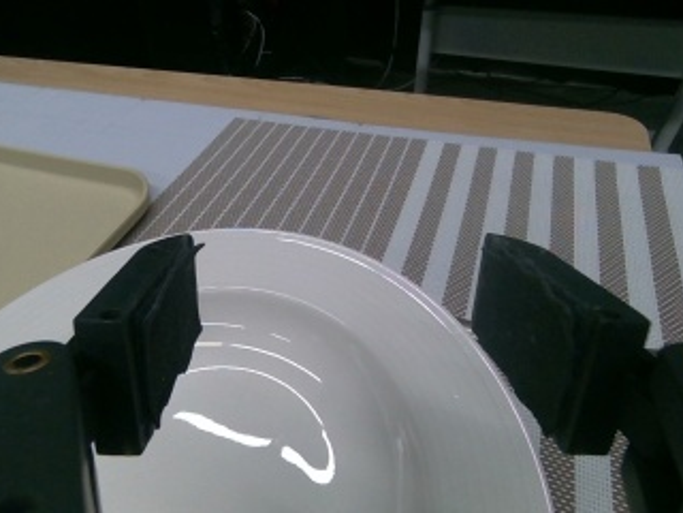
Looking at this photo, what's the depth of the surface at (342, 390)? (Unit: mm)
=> The camera is 174 mm from the surface at (342, 390).
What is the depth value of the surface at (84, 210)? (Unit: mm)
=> I'd say 276 mm.
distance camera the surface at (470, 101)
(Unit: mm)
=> The surface at (470, 101) sits about 399 mm away.
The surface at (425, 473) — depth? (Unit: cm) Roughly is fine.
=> It's roughly 14 cm from the lens.
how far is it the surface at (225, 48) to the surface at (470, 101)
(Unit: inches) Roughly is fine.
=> About 57 in, straight-line.
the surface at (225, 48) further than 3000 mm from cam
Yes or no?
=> no
